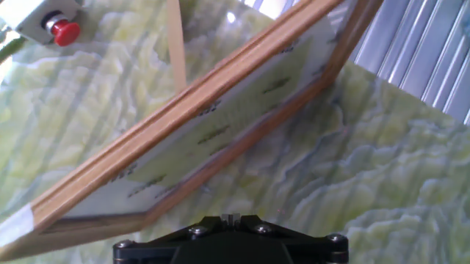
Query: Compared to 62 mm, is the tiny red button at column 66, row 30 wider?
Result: No.
